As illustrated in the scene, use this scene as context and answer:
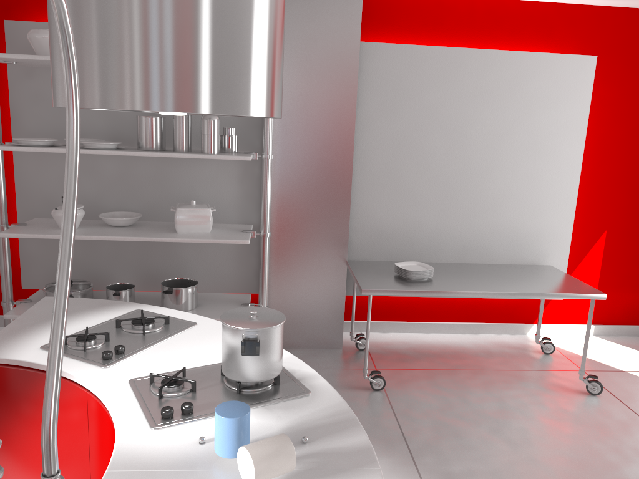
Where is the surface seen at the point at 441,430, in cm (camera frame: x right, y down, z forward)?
(68, 106, 309)

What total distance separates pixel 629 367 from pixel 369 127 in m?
2.59

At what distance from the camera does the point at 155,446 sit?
4.27 ft

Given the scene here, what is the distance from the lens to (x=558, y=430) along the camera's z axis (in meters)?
3.15

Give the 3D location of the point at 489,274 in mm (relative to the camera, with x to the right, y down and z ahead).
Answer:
(1166, 242, 3795)

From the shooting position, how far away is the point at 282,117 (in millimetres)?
3748

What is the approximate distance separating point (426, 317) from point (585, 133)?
6.01 feet

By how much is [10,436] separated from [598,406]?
3.21m

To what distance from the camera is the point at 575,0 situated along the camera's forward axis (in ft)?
13.1

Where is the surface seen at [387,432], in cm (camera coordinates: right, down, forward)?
(37, 106, 304)

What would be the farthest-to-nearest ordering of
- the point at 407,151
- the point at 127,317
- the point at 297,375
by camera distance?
the point at 407,151 > the point at 127,317 > the point at 297,375

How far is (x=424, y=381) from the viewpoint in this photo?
3.67 metres

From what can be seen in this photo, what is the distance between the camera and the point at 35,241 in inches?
152

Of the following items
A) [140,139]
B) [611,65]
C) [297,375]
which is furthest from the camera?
[611,65]

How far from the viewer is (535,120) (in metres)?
3.96

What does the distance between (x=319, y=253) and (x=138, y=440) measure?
8.87ft

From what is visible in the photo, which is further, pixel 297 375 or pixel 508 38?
pixel 508 38

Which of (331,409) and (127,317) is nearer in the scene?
(331,409)

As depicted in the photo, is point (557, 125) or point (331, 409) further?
point (557, 125)

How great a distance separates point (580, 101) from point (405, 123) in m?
1.27

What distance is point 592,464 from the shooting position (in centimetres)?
283

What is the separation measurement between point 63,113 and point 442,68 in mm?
2591

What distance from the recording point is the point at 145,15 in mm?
1285
